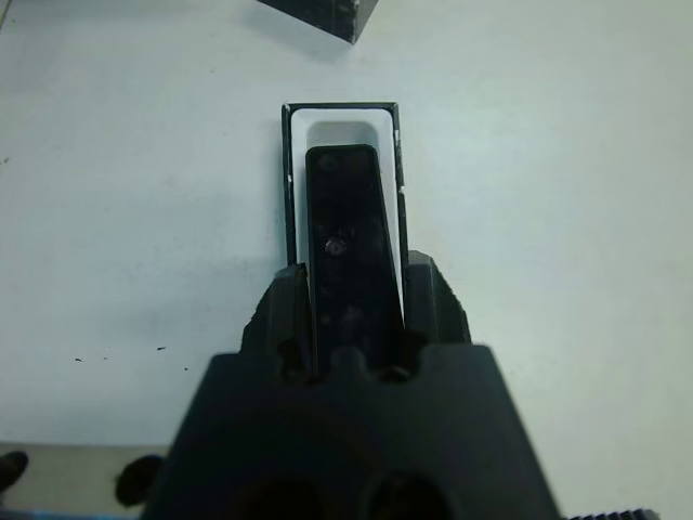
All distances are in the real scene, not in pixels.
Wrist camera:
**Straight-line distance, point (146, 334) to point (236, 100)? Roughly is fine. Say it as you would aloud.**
Twelve centimetres.

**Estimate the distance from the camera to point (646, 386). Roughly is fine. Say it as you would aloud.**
Fifteen centimetres.

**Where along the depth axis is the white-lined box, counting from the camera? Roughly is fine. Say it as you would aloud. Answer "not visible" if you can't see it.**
Thirteen centimetres.

